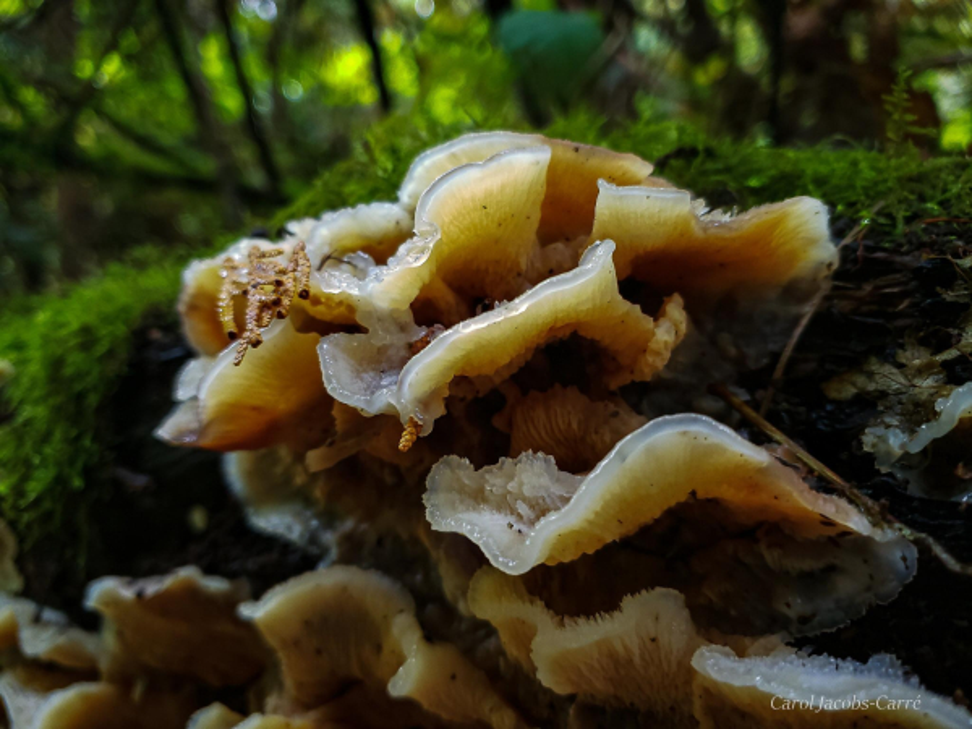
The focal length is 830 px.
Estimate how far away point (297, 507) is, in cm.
10.2
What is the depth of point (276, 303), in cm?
7.8
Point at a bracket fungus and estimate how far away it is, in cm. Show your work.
Location: (175, 627)
Opposite edges: (86, 605), (263, 648)
Apparent size = √((263 − 86)² + (648 − 605)²) = 182 px
Real size ≈ 2.3 cm
Depth = focal length × real size / apparent size = 830 × 2.3 / 182 = 10.5 cm
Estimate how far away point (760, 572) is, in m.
0.08
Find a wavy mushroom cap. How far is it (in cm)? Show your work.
Location: (702, 503)
Opposite edges: (430, 478), (916, 561)
Apparent size = √((916 − 430)² + (561 − 478)²) = 493 px
Real size ≈ 4.4 cm
Depth = focal length × real size / apparent size = 830 × 4.4 / 493 = 7.4 cm
